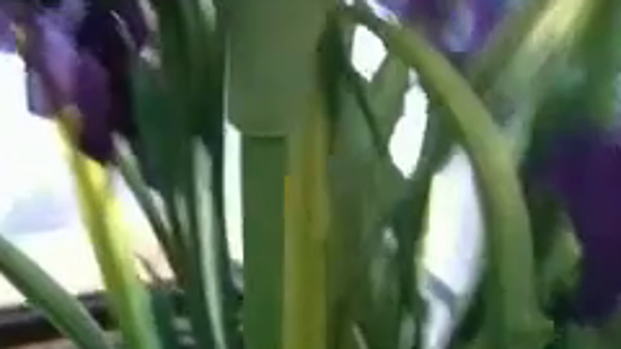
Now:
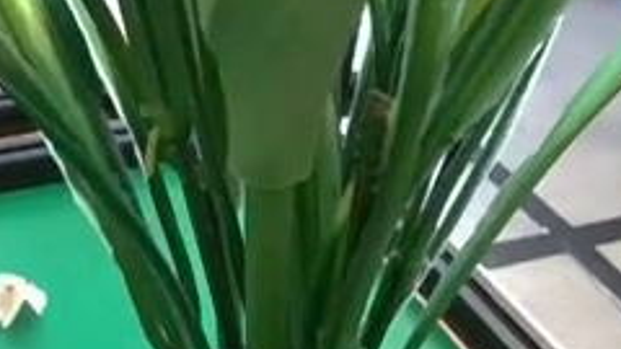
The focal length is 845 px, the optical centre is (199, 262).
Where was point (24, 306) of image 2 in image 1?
out of view
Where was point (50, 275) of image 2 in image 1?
out of view
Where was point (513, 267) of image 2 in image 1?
out of view
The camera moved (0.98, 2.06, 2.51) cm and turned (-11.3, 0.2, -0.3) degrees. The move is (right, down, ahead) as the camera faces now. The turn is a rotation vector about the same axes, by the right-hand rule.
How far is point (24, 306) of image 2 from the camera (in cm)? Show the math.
In image 1: out of view, so can't triangulate
Estimated depth ~ 36.7 cm
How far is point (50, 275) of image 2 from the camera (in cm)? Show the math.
In image 1: out of view, so can't triangulate
Estimated depth ~ 38.4 cm
